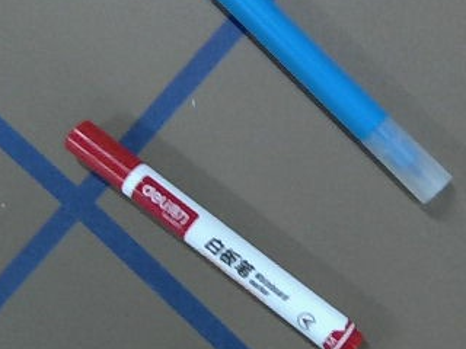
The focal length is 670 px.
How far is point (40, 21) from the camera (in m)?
0.289
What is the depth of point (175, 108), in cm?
28.1
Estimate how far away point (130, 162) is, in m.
0.271
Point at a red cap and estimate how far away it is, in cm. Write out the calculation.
Position in the image: (89, 141)
Endpoints: (73, 130), (127, 174)
Size in pixels = √((127 − 73)² + (174 − 130)²) = 70 px
True size ≈ 2.9 cm
Distance = focal length × true size ÷ size in pixels = 670 × 2.9 ÷ 70 = 27.8 cm
